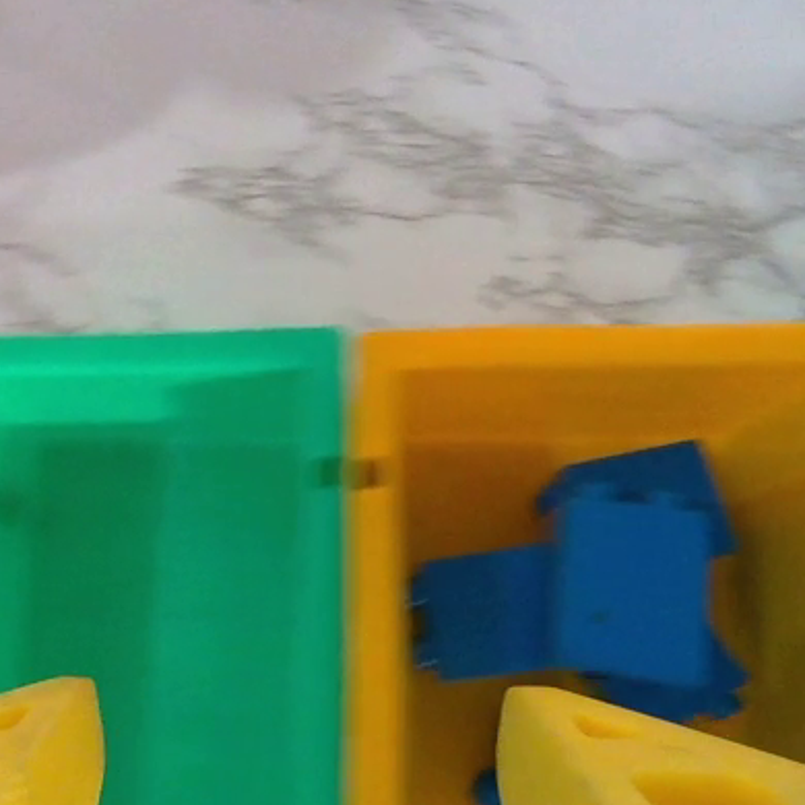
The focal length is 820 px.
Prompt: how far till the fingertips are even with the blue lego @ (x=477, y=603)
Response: 0.104 m

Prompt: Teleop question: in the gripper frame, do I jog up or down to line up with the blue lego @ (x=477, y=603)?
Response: down

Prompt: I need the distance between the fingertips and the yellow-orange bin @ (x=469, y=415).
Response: 0.145 m

